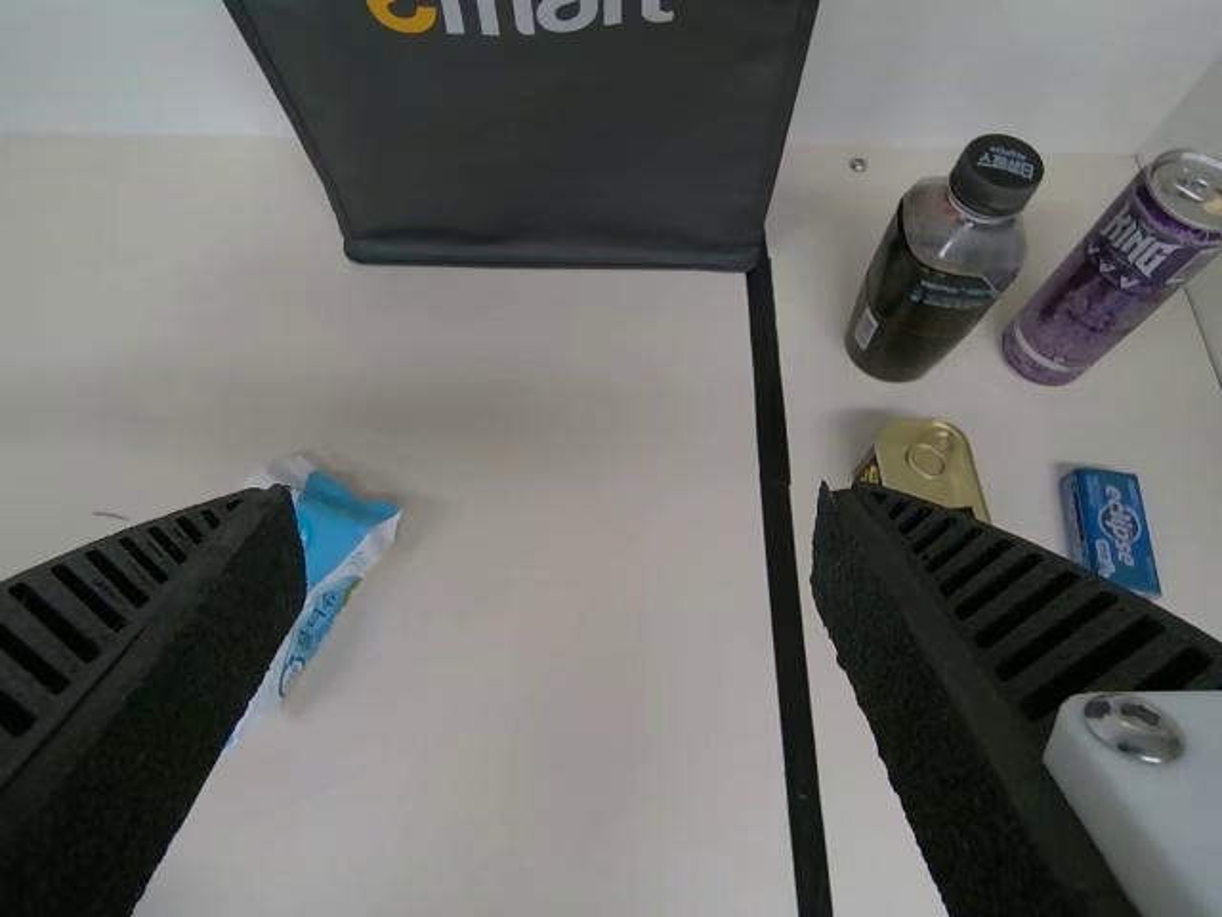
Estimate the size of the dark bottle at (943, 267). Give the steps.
Real size ≈ 16.0 cm
Edge pixels: (890, 380), (1008, 135)
Apparent size = √((1008 − 890)² + (380 − 135)²) = 272 px
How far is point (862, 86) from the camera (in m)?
0.549
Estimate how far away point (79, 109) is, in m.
0.568
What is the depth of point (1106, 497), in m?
0.452
